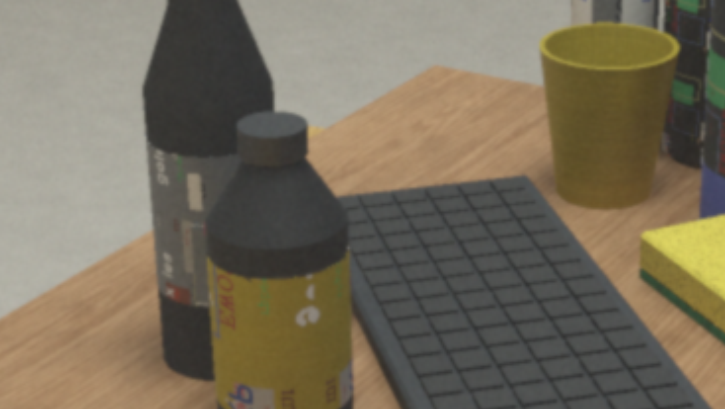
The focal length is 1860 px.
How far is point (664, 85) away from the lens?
102.4 centimetres

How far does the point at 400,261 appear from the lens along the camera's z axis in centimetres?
95.7

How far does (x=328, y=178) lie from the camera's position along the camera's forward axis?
3.609 feet

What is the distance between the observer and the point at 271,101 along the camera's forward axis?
0.848 metres

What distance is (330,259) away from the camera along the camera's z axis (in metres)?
0.794
